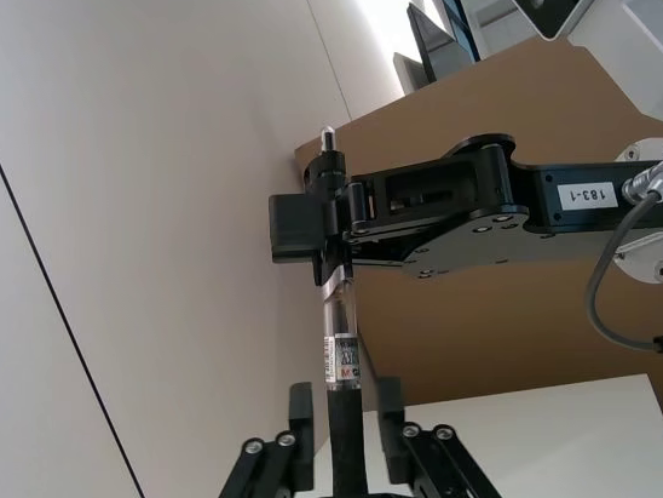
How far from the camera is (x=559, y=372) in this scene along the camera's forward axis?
2.608ft

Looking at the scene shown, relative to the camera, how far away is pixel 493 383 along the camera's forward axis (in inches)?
33.38

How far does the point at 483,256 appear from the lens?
181 mm

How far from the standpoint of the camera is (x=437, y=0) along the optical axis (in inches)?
100.11

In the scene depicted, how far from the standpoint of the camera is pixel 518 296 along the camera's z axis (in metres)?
0.796

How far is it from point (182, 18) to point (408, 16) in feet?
4.744

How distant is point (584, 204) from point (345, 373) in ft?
0.327

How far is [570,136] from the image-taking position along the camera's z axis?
2.320ft

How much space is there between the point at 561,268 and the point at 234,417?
0.547 m

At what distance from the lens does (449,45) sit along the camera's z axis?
236.0 centimetres

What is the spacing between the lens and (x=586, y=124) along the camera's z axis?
27.36 inches

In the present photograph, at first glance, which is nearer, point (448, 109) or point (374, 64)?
point (448, 109)

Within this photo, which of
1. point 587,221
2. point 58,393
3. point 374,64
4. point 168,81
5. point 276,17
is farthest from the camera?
point 374,64

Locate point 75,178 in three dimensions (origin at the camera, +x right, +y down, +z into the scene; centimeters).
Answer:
(-29.7, -8.1, 54.4)

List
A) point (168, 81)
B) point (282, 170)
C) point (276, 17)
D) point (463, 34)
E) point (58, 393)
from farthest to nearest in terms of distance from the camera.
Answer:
point (463, 34)
point (276, 17)
point (282, 170)
point (168, 81)
point (58, 393)

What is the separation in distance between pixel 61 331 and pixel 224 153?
398mm

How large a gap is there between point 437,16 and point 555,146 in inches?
78.58

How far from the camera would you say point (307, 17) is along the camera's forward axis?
122.0cm

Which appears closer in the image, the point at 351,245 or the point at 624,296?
the point at 351,245

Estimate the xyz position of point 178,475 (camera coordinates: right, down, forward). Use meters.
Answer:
(-0.179, 0.265, 0.558)

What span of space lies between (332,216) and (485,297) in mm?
715

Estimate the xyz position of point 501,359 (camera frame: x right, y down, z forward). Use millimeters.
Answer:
(294, 191, 832)

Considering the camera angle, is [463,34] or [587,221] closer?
[587,221]
